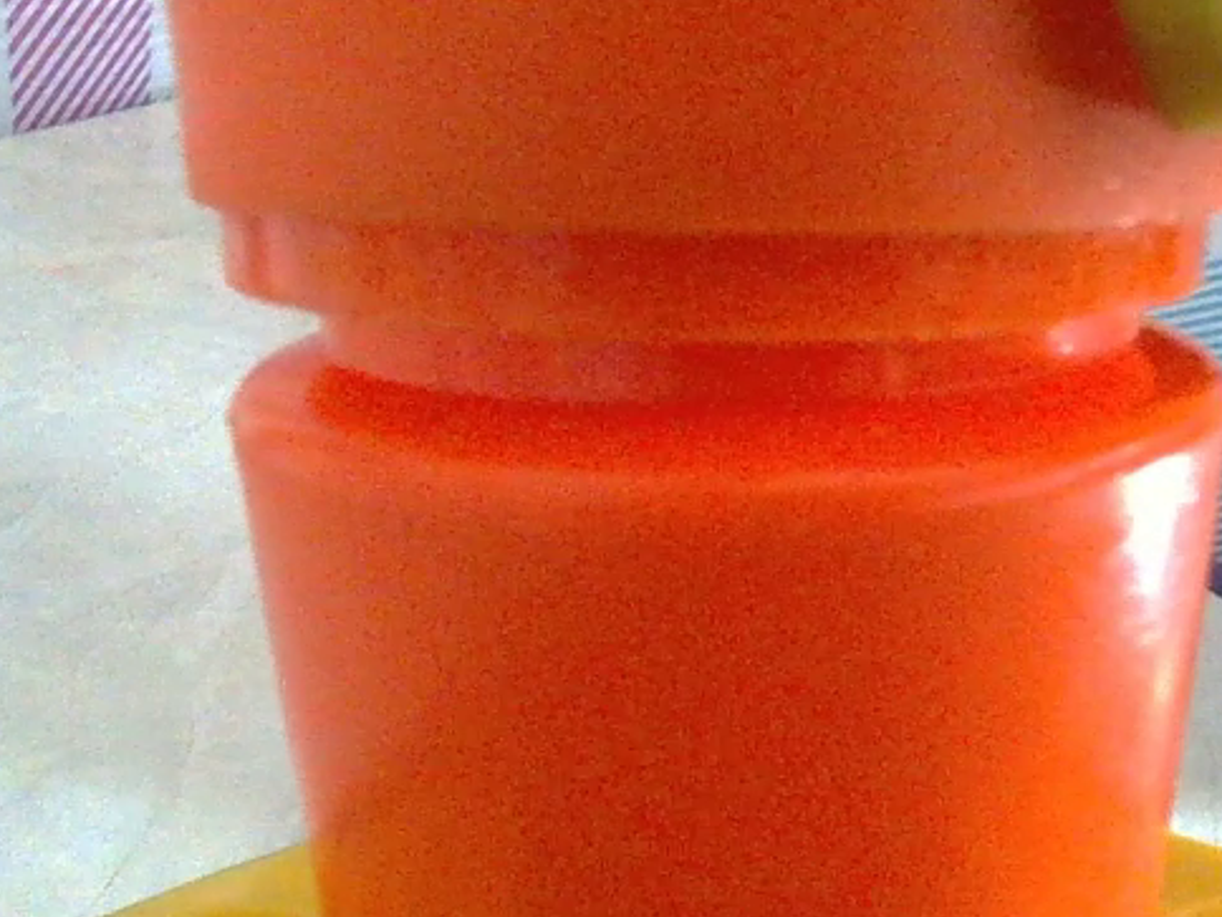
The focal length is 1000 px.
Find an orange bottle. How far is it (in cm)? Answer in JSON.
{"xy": [735, 468], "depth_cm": 4.4}
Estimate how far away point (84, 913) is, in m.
0.257
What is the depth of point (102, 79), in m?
0.532
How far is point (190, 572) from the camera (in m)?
0.344
